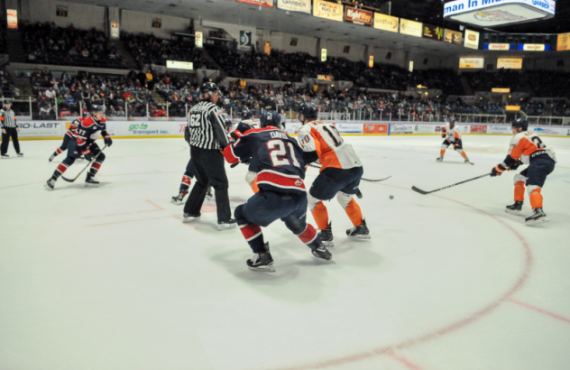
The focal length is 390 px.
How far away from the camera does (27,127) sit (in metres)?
14.6

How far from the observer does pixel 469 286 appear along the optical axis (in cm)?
311

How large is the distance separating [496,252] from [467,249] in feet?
0.90

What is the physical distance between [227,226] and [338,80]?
31499mm

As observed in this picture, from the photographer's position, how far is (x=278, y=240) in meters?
4.27

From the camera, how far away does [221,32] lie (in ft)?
95.8

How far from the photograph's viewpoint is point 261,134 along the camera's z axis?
3146 millimetres

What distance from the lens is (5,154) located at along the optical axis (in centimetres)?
1037

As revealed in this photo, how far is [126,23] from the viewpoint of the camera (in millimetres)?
26328

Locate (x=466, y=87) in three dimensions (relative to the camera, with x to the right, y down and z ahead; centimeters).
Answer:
(1951, -1041, 4184)

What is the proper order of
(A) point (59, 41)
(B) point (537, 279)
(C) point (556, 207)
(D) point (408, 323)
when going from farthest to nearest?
(A) point (59, 41) → (C) point (556, 207) → (B) point (537, 279) → (D) point (408, 323)

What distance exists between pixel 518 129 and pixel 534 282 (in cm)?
308

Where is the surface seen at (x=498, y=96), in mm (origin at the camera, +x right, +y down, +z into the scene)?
(22380, -9321, 40906)

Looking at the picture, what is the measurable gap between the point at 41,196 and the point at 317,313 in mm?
5312

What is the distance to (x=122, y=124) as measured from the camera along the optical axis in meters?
16.4

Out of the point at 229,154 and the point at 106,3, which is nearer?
the point at 229,154

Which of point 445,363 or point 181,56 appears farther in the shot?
point 181,56

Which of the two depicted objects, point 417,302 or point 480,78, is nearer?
point 417,302

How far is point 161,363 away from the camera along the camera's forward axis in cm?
204

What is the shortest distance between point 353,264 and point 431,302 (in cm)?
86

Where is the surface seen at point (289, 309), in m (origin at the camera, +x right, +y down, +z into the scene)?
(0.03, 0.85, 2.66)

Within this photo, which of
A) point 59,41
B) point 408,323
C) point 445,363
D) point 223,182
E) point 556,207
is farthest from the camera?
point 59,41

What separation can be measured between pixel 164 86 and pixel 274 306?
21.2 meters
